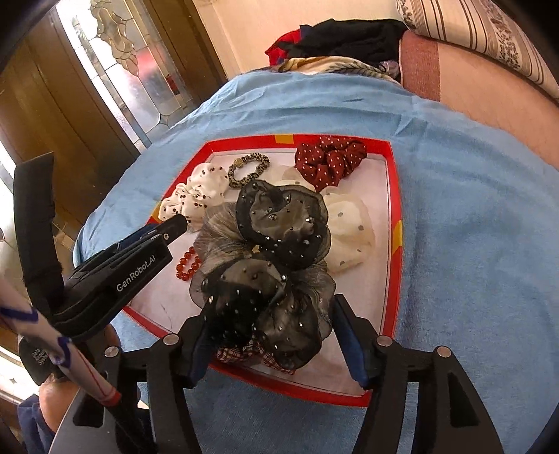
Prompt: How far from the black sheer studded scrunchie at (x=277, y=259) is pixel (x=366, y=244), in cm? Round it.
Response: 9 cm

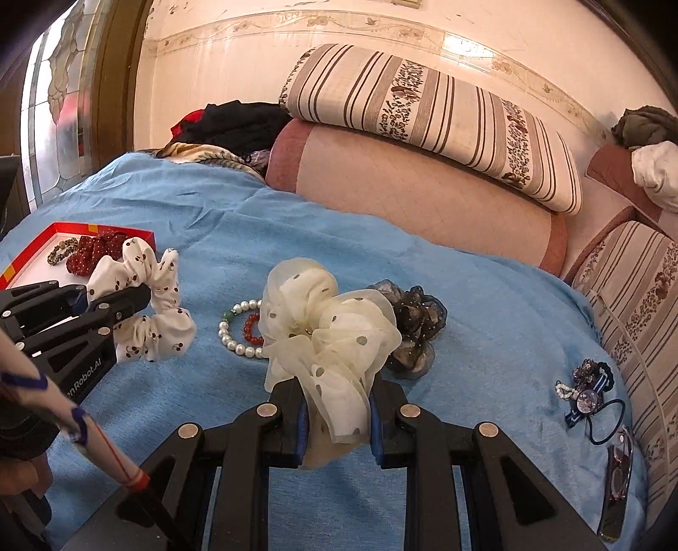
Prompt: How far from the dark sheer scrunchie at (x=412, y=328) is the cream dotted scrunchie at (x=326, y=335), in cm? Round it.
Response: 12 cm

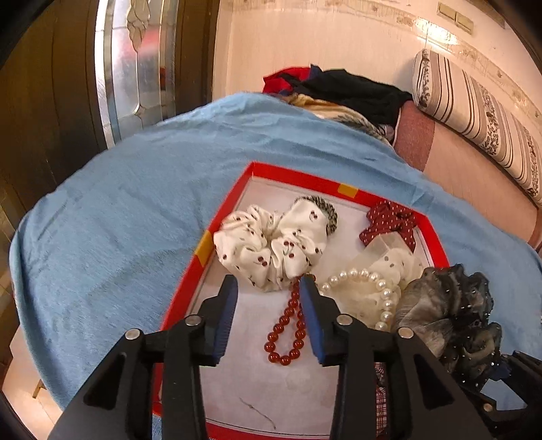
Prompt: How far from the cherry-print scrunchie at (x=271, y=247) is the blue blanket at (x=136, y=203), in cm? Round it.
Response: 18 cm

